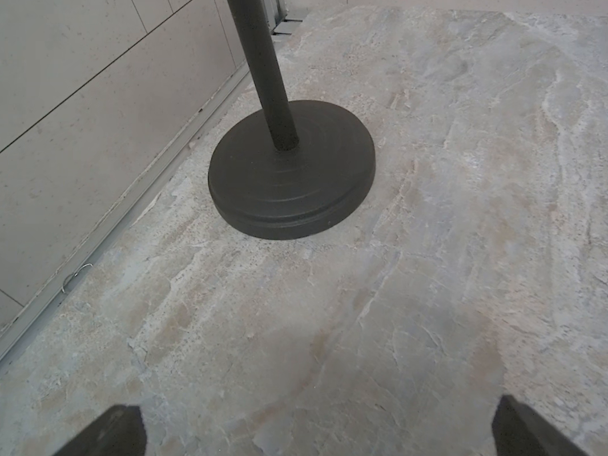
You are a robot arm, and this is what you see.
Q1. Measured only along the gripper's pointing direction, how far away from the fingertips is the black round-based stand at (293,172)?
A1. That'd be 152 mm.

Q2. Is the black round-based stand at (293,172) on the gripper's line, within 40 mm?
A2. Yes.

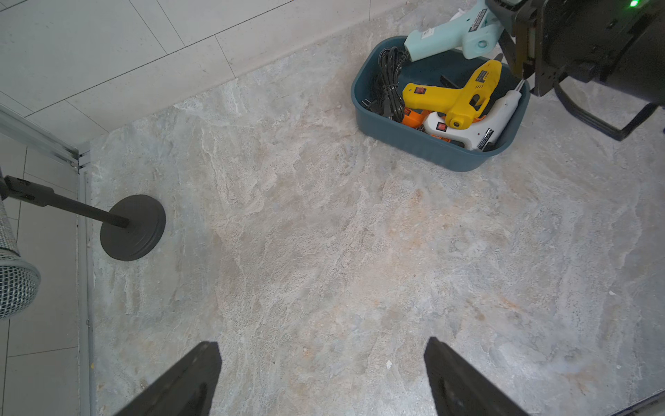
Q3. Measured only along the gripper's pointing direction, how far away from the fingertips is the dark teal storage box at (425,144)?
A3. That'd be 306 mm.

